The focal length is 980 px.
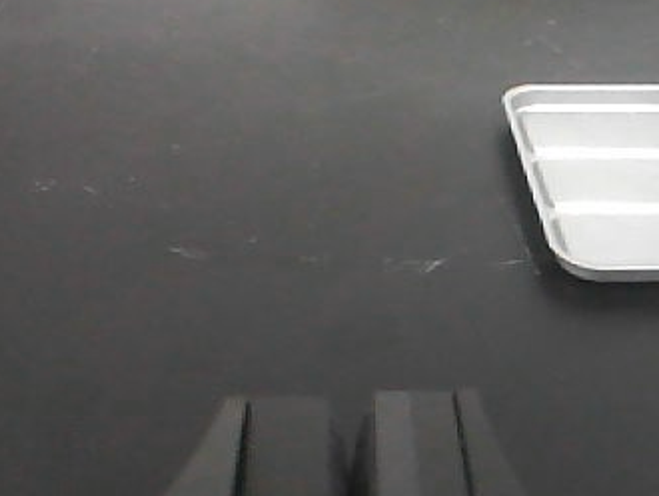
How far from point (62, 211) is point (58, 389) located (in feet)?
0.33

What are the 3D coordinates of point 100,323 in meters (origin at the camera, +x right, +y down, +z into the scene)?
(-0.078, 0.025, 0.338)

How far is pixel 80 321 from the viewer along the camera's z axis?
0.34 metres

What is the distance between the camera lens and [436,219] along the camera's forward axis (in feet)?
1.29

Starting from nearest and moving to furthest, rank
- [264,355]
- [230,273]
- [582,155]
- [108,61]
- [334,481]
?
[334,481]
[264,355]
[230,273]
[582,155]
[108,61]

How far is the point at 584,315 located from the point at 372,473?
263mm

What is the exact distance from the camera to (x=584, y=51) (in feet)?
1.72

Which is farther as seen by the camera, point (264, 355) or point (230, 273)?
point (230, 273)

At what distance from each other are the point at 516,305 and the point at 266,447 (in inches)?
10.09

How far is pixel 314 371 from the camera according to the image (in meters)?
0.32

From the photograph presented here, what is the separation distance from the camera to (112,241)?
0.38m

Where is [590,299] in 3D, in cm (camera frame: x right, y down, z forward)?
(9.3, 1.8, 35.3)

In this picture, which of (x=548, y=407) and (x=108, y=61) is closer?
(x=548, y=407)

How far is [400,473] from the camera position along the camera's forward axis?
97 millimetres

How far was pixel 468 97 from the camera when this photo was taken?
480 mm

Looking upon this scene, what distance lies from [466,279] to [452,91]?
0.15 meters

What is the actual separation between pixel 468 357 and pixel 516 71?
0.732ft

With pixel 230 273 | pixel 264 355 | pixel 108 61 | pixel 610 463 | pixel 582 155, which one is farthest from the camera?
pixel 108 61

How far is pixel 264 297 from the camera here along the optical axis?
0.35 m

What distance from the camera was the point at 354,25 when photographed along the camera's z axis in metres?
0.54

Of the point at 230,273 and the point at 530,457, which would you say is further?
the point at 230,273

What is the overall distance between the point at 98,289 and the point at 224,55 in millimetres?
196

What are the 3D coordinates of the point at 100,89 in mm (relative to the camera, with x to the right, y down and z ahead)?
(-110, -76, 473)
